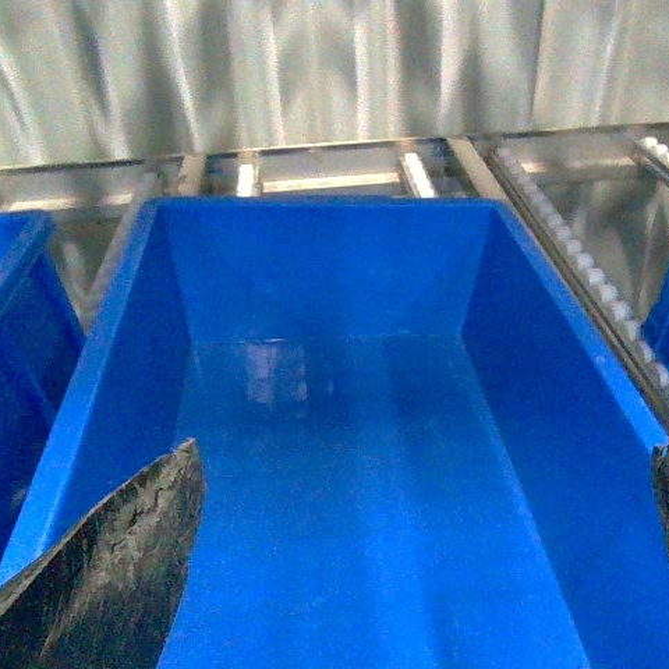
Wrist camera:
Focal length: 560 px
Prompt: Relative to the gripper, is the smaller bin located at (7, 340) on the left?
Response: Yep

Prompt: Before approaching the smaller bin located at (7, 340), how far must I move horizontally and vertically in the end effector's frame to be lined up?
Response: Left by 276 millimetres and down by 129 millimetres

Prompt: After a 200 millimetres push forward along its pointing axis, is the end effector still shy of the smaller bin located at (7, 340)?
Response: Yep

